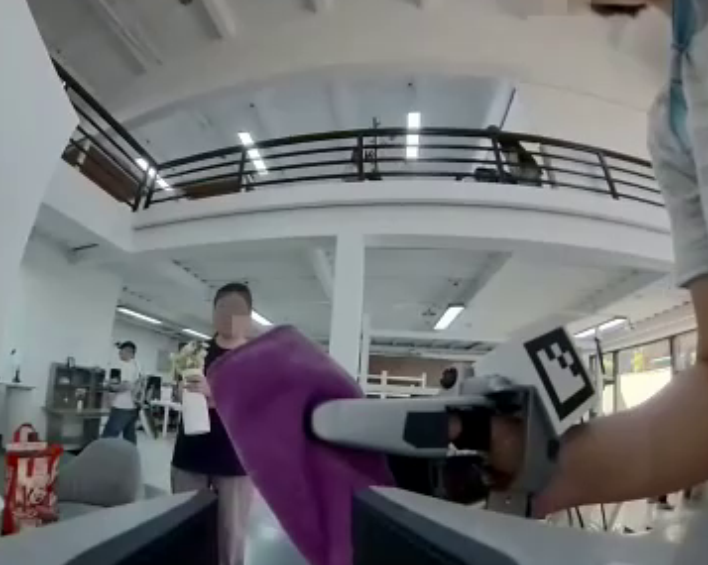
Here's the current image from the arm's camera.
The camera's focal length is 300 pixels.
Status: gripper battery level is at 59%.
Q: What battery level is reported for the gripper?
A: 59%
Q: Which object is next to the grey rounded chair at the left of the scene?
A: A red and white bag is next to the grey chair.
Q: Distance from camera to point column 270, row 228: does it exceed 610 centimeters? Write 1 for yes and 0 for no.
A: 0
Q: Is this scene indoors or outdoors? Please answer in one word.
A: Indoors
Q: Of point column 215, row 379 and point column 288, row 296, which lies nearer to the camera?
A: Point column 215, row 379.
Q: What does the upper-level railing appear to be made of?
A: The railing appears to be made of dark metal.
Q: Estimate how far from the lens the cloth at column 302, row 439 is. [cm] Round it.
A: 14 centimeters.
